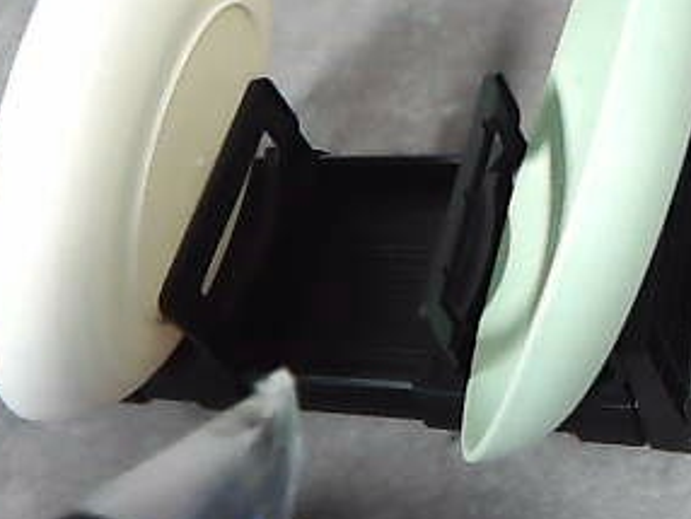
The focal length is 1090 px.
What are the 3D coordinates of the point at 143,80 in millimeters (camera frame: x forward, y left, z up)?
(326, 57, 52)

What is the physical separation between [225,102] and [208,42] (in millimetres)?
46

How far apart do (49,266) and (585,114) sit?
0.196 meters

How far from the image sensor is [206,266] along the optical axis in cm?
41.2

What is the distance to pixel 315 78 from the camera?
1.759 feet

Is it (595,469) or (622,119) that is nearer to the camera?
(622,119)

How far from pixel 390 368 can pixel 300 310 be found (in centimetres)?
5.4

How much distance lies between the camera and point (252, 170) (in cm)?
47.6

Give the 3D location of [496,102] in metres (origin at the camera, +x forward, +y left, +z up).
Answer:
(0.388, -0.054, 0.057)

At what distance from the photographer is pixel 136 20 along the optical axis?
12.57 inches

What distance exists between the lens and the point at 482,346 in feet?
1.278

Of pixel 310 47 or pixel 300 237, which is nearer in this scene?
pixel 300 237

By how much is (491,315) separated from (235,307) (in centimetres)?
10.3

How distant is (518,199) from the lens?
416 millimetres

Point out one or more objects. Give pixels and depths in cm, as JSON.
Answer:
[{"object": "rack", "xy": [361, 254], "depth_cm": 46.2}]

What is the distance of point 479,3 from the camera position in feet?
1.690

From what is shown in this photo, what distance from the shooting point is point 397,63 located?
0.519m
